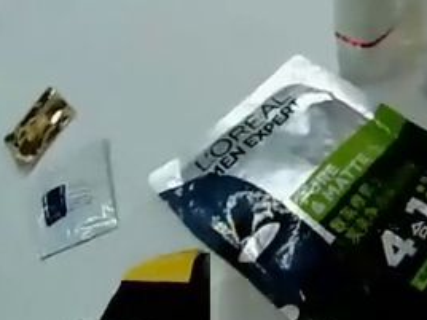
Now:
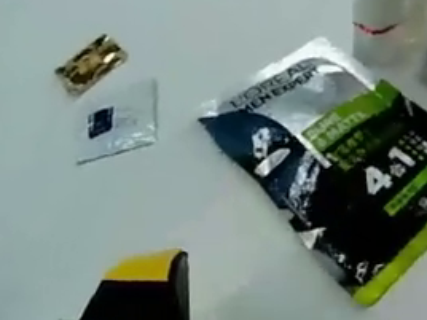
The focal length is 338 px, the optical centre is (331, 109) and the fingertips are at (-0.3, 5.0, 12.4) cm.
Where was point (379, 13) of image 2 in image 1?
[366, 18]
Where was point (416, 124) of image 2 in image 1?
out of view
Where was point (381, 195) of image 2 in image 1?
[405, 266]
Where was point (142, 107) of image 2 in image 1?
[96, 179]
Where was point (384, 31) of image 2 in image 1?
[376, 41]
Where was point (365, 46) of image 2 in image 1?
[353, 61]
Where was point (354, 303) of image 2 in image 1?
out of view
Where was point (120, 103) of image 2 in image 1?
[71, 176]
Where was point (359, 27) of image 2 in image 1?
[343, 40]
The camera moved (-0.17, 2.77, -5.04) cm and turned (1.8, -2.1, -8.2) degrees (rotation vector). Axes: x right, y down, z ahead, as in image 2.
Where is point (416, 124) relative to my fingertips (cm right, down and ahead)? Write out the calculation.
Match in image 1: out of view, so can't triangulate
Depth by eye ≈ 20.7 cm
Right of the camera = (x − centre x) × depth / focal length = (416 − 331) × 20.7 / 338 = 5.2 cm
Down from the camera = (y − centre y) × depth / focal length = (124 − 109) × 20.7 / 338 = 0.9 cm
From the fingertips = (right, down, depth) − fingertips = (5.2, 0.9, 20.7) − (-0.3, 5.0, 12.4) = (5.5, -4.1, 8.3) cm
Would closing now pinch that exact spot? no
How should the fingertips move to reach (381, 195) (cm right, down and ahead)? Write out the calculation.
Match in image 1: (405, 266)
Lens distortion: too large to triangulate
Depth by eye ≈ 17.4 cm
Right of the camera = (x − centre x) × depth / focal length = (381 − 331) × 17.4 / 338 = 2.6 cm
Down from the camera = (y − centre y) × depth / focal length = (195 − 109) × 17.4 / 338 = 4.4 cm
From the fingertips = (right, down, depth) − fingertips = (2.6, 4.4, 17.4) − (-0.3, 5.0, 12.4) = (2.9, -0.6, 5.0) cm
Would closing now pinch that exact spot? no
